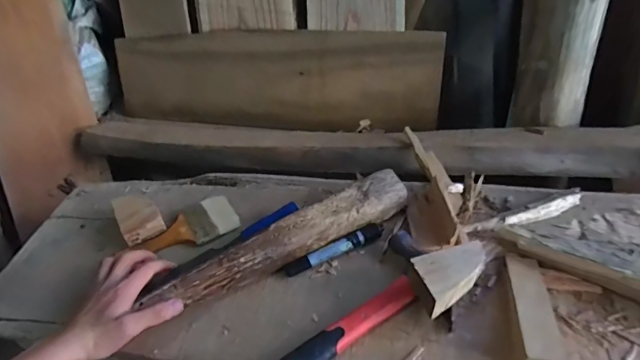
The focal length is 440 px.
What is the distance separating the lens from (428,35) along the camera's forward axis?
0.815 m

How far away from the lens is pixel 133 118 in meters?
1.075

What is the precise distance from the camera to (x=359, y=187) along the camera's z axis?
0.590m

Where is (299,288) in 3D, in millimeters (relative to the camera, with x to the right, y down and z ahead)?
(-25, 132, 536)

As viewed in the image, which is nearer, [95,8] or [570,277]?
[570,277]

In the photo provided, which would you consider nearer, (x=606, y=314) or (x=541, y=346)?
(x=541, y=346)

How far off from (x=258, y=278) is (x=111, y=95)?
2.680 ft

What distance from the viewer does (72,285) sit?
2.079 ft

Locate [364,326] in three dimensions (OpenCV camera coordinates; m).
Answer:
(0.048, 0.159, 0.477)

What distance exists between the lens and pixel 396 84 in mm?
847

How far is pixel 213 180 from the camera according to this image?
70.2cm

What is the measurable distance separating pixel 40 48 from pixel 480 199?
95.3 cm

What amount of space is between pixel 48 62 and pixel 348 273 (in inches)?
33.13

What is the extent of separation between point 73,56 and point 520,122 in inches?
37.80

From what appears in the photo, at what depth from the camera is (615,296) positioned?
49.0 cm

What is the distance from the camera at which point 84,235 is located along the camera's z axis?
64.1 centimetres

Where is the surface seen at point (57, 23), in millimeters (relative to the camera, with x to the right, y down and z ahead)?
(-586, -348, 976)

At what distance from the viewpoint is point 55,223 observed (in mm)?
644

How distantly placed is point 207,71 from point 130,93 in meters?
0.203

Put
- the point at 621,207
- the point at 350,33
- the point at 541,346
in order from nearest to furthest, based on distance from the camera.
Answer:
the point at 541,346 → the point at 621,207 → the point at 350,33

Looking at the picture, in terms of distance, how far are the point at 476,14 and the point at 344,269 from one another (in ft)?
2.099

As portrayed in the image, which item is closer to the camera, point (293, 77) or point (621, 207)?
point (621, 207)

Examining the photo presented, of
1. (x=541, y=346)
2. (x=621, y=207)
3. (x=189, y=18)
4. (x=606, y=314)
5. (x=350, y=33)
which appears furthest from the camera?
(x=189, y=18)
